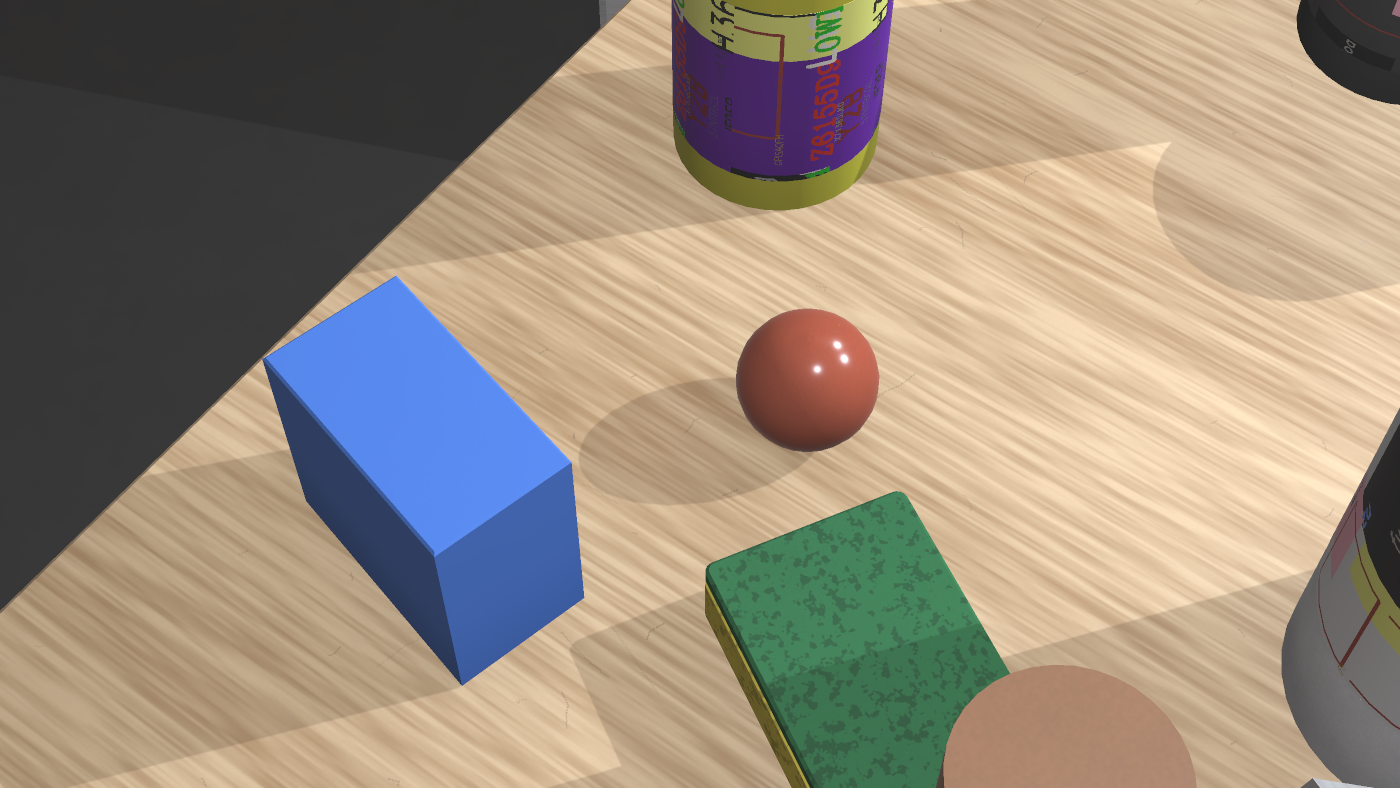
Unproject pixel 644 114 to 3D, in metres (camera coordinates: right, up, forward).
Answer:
(-0.019, 0.095, 0.697)

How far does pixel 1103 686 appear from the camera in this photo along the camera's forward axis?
0.249 m

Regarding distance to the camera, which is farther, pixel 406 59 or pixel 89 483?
pixel 406 59

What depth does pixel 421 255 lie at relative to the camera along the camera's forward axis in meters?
0.664

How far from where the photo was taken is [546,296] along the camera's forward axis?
65.5 cm

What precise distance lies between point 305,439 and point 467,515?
0.218 ft

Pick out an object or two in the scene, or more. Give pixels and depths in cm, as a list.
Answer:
- ball [807, 380]: 59.0 cm

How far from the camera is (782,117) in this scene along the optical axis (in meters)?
0.636

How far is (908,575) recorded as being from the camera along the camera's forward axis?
568mm

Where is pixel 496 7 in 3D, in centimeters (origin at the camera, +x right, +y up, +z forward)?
(-18.2, 34.5, 182.8)

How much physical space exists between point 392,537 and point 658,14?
10.18 inches

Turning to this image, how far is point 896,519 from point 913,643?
0.128 ft

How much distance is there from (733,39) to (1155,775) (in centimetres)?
40.2

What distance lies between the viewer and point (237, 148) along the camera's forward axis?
5.697 ft

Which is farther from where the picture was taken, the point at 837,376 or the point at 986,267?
the point at 986,267

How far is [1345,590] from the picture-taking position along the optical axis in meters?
0.525

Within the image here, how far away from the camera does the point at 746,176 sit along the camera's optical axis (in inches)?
26.07

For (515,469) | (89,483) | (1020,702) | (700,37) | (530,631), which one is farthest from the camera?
(89,483)
